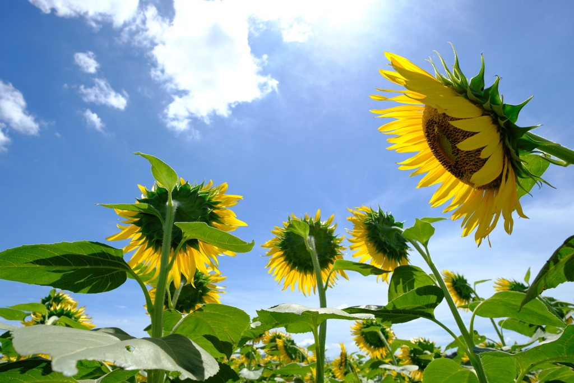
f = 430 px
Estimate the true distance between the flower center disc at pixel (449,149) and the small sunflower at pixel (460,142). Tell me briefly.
Close to 7.2 cm.

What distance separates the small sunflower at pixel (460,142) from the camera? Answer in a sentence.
That's 41.5 cm.

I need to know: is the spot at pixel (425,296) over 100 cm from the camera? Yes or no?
no

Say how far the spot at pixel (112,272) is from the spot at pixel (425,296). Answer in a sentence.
The distance is about 28.6 cm.

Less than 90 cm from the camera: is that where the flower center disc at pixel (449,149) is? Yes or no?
yes

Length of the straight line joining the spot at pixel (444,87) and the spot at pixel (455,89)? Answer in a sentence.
That's roughly 1.4 cm.

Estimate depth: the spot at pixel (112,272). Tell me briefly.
Approximately 36.8 cm.

